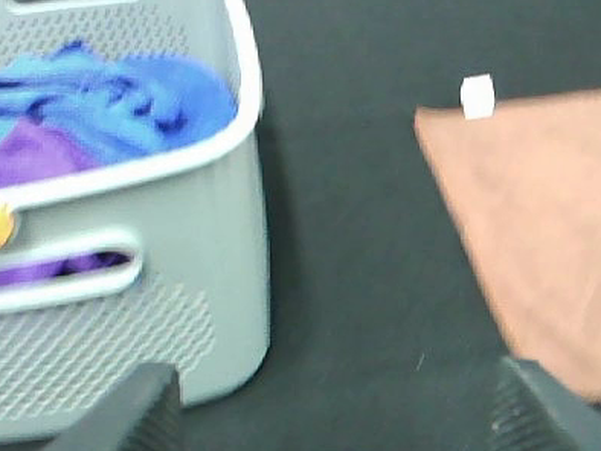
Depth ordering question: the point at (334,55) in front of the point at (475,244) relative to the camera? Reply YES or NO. NO.
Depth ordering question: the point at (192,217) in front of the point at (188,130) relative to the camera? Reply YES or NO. YES.
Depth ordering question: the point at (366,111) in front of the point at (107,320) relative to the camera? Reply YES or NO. NO.
